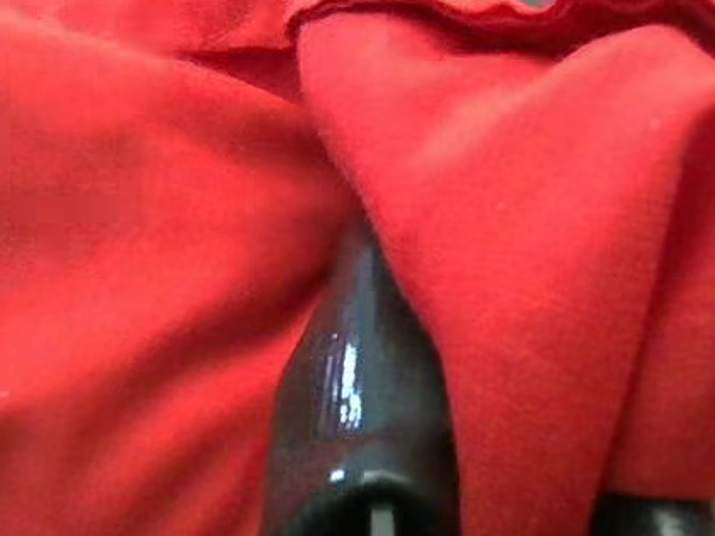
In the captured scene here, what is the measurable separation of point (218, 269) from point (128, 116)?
2.4 centimetres

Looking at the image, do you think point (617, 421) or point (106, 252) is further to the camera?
point (106, 252)

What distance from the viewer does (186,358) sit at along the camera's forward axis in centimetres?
7.3

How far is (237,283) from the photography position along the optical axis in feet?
0.26

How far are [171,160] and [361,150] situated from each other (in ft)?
0.10

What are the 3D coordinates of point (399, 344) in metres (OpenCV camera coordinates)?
(0.003, 0.006, 0.057)

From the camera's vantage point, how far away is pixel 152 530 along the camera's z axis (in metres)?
0.07

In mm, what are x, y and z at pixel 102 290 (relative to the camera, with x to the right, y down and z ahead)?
(-28, 2, 74)

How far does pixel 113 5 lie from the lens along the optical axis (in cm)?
10.0

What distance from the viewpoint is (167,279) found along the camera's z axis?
0.08 meters

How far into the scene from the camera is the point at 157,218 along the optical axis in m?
0.08

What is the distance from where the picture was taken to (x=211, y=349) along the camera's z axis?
0.244 feet

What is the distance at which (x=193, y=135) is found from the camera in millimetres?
88

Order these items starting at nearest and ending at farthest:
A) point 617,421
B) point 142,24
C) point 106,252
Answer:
1. point 617,421
2. point 106,252
3. point 142,24

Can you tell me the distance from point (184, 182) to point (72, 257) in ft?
0.06

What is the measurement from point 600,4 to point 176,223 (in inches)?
2.04

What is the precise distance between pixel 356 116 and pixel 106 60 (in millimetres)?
41

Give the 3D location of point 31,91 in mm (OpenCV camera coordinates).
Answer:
(-40, -22, 82)

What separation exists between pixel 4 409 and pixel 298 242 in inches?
1.46

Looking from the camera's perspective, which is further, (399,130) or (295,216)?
(295,216)

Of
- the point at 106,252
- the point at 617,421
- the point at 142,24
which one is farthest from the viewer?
the point at 142,24

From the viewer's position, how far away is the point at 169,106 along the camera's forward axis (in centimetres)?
8.8
